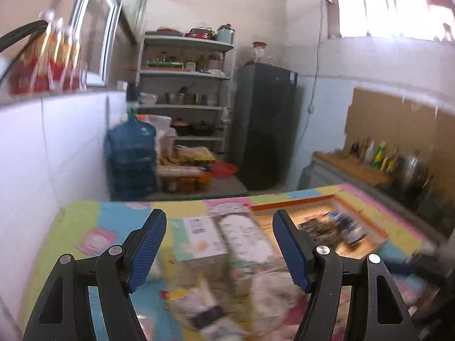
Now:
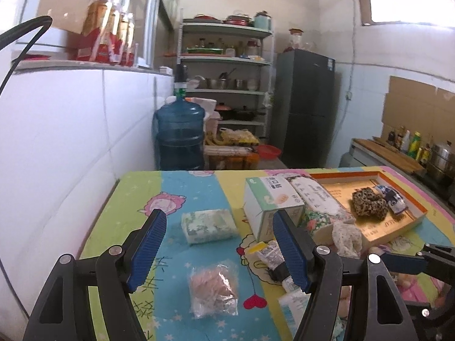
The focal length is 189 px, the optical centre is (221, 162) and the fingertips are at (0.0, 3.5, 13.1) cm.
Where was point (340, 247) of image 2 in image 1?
[256, 306]
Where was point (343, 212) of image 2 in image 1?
[273, 259]
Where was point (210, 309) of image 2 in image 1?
out of view
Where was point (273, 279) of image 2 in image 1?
[194, 325]
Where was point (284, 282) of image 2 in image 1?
[201, 331]
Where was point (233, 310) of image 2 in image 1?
out of view
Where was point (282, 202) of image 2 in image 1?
[200, 251]
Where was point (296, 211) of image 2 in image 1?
[218, 259]
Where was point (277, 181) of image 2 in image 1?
[201, 224]
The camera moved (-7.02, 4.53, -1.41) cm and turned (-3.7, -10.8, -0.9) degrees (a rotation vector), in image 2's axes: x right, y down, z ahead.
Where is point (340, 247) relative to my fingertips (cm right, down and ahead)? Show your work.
In image 1: (256, 306)
Lens distortion: too large to triangulate
Depth by eye ≈ 16.0 cm
Right of the camera ≈ 12.9 cm
Down from the camera ≈ 9.1 cm
Offset = (right, down, depth) - fingertips = (12.9, 9.1, 16.0) - (0.0, 3.5, 13.1) = (12.9, 5.6, 2.9) cm
Between the fingers? no
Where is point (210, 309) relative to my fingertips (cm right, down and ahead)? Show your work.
In image 1: out of view, so can't triangulate
Depth by eye ≈ 14.7 cm
Right of the camera ≈ -1.1 cm
Down from the camera ≈ 14.7 cm
Offset = (right, down, depth) - fingertips = (-1.1, 14.7, 14.7) - (0.0, 3.5, 13.1) = (-1.1, 11.2, 1.6) cm
Between the fingers? no
